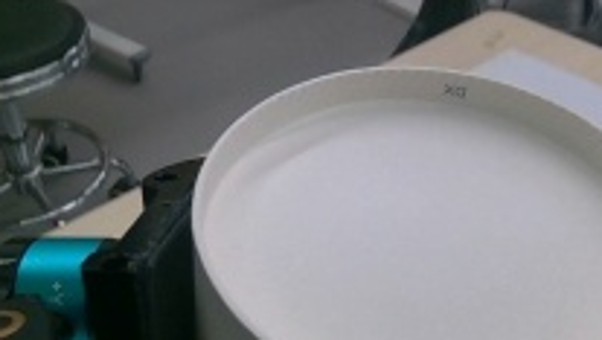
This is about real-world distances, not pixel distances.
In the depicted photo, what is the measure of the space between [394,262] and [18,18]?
1095 millimetres

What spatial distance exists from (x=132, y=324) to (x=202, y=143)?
1464 mm

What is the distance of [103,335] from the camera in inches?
3.09

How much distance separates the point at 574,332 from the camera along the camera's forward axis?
0.070 metres

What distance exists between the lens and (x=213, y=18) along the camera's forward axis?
203.4 centimetres

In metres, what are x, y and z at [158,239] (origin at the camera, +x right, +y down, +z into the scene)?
(-0.018, 0.009, 0.082)

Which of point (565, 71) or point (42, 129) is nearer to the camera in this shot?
point (565, 71)

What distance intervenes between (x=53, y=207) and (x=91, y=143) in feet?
0.829

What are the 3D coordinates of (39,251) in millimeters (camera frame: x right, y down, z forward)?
(-35, 11, 87)

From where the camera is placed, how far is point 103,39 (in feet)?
5.819

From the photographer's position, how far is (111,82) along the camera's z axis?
171.1 centimetres

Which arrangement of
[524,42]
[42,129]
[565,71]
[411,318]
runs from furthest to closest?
[42,129] → [524,42] → [565,71] → [411,318]

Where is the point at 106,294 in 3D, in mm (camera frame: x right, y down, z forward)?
(-23, 15, 77)

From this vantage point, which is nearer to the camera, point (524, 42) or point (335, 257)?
point (335, 257)

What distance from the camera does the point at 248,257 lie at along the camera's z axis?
7.7 cm

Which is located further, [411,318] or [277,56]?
[277,56]

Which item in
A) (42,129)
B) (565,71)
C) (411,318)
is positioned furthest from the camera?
(42,129)

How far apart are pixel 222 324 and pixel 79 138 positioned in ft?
4.916

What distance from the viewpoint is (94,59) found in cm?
179.9

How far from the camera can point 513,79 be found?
1.726 feet

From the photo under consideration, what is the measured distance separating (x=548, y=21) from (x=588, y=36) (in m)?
0.126

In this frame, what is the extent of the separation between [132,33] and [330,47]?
0.591m

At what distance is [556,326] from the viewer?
0.230 feet
